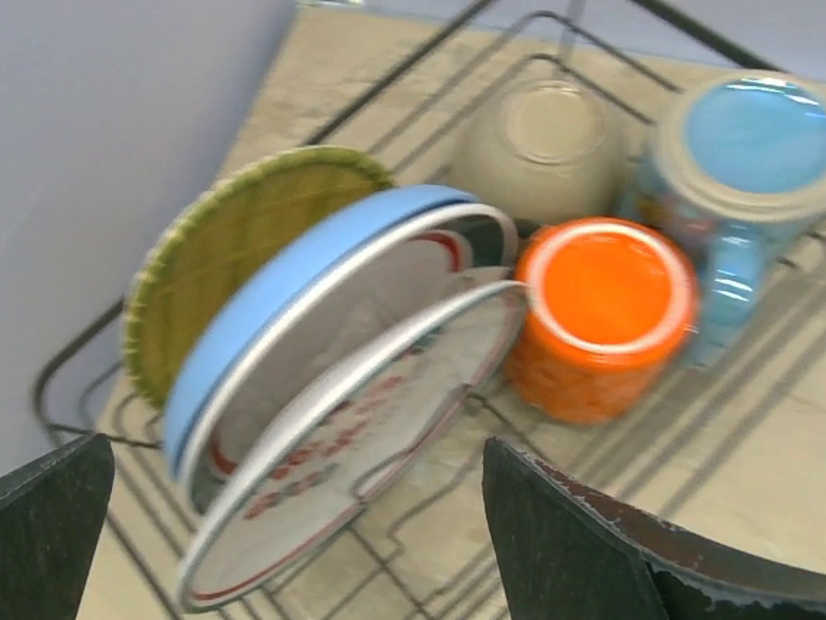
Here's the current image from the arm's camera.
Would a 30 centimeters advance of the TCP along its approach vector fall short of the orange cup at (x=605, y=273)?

nope

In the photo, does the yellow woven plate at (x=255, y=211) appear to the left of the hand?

yep

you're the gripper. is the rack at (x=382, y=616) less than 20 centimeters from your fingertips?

nope

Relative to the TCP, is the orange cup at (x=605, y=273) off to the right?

yep

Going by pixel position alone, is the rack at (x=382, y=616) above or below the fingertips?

below

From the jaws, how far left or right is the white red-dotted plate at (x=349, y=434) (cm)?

1.8 centimeters to the right

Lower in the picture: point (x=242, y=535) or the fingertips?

point (x=242, y=535)

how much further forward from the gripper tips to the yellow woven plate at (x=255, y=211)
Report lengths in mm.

approximately 161 millimeters

